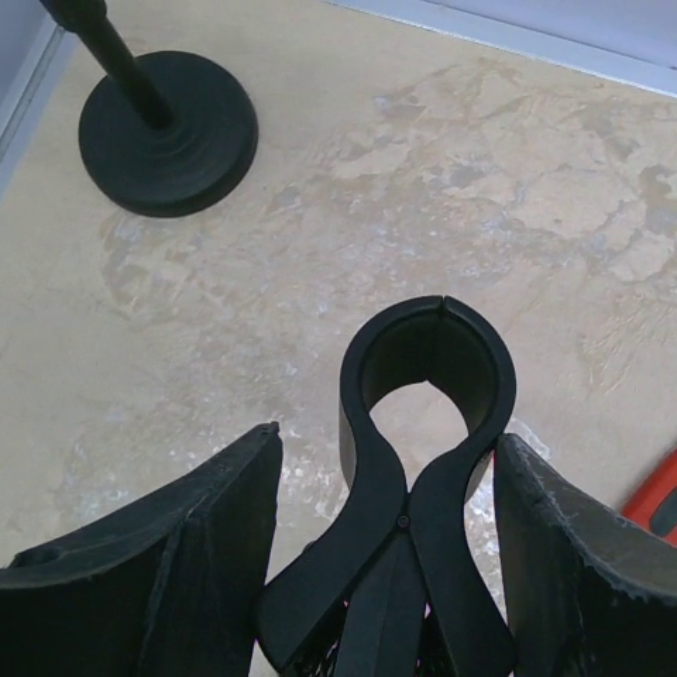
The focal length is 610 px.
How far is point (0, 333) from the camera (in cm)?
35.9
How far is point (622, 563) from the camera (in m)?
0.073
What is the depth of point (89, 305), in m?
0.363
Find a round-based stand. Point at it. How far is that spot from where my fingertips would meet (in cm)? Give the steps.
Where the fingertips would meet: at (388, 443), depth ≈ 14.8 cm
Round-based stand: at (164, 169), depth ≈ 36.5 cm
Ahead = object depth - fingertip depth = 36.5 - 14.8 = 21.7 cm
Right of the fingertips ≈ -14.7 cm
Down from the fingertips ≈ -12.9 cm
Distance = sqrt(ahead^2 + right^2 + down^2) = sqrt(21.7^2 + (-14.7)^2 + (-12.9)^2) = 29.2 cm
